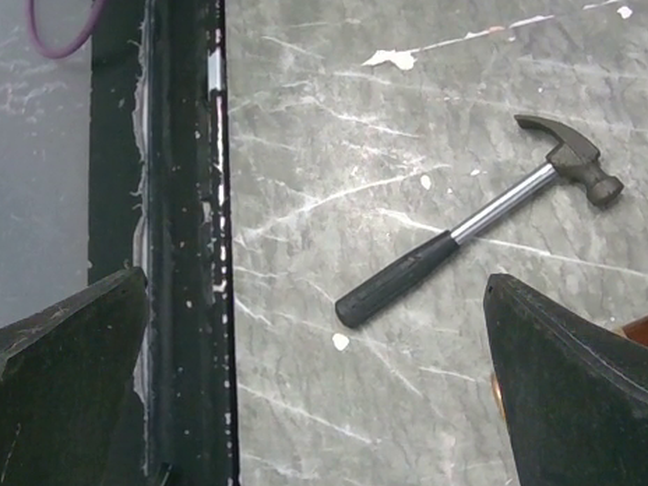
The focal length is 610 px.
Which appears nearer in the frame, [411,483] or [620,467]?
[620,467]

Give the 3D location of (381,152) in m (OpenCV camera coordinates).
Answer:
(0.036, -0.055, 0.369)

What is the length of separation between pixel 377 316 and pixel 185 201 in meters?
0.16

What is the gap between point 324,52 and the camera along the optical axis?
39.5 centimetres

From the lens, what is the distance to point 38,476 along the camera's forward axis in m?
0.10

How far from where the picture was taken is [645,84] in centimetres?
31.3

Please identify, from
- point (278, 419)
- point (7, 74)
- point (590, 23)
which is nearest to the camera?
point (590, 23)

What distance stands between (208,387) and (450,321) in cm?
16.2

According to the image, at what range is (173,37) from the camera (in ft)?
1.47

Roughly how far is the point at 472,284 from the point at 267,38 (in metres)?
0.22

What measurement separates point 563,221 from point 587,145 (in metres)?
0.04

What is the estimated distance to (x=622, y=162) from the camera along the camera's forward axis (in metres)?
0.31

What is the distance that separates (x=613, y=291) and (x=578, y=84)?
0.373 feet

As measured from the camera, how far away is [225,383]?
39.0 cm

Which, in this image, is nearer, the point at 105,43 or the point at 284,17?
the point at 284,17

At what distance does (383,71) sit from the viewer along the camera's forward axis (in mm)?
376

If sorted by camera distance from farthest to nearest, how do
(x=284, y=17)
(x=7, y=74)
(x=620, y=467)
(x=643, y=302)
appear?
(x=7, y=74) → (x=284, y=17) → (x=643, y=302) → (x=620, y=467)

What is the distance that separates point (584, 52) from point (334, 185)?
163 millimetres

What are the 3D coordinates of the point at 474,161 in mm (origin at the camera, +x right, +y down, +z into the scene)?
(86, -47, 345)

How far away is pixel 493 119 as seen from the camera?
34.3cm

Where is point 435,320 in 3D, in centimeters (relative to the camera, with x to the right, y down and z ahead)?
(6.2, 4.3, 34.1)

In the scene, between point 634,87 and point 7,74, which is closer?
point 634,87

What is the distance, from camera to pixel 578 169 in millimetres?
307
